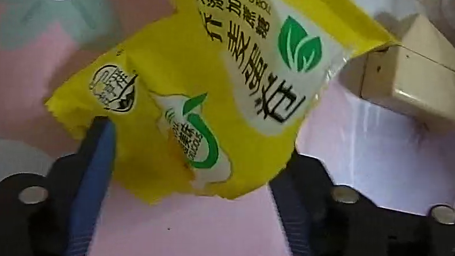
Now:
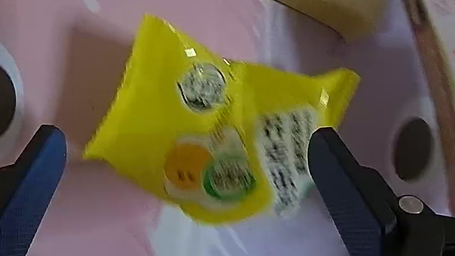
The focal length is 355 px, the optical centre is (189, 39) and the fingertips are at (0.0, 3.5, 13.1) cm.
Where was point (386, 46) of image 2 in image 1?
out of view
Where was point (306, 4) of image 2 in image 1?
[402, 108]
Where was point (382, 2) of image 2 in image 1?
out of view
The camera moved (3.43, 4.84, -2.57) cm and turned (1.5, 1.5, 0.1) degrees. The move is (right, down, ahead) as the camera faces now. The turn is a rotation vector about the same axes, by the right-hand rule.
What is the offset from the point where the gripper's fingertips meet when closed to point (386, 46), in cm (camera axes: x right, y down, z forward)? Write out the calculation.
In image 1: out of view, so can't triangulate
Estimated depth ~ 17.1 cm
Right of the camera ~ 10.7 cm
Down from the camera ~ 0.4 cm
From the fingertips = (right, down, depth) - fingertips = (10.7, 0.4, 17.1) - (0.0, 3.5, 13.1) = (10.7, -3.1, 4.0) cm
Would closing now pinch that exact spot? no
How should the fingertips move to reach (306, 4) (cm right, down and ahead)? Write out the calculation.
In image 1: (402, 108)
Lens distortion: too large to triangulate
Estimated depth ~ 15.5 cm
Right of the camera ~ 5.3 cm
Down from the camera ~ -1.6 cm
From the fingertips = (right, down, depth) - fingertips = (5.3, -1.6, 15.5) - (0.0, 3.5, 13.1) = (5.3, -5.1, 2.4) cm
Would closing now pinch that exact spot? no
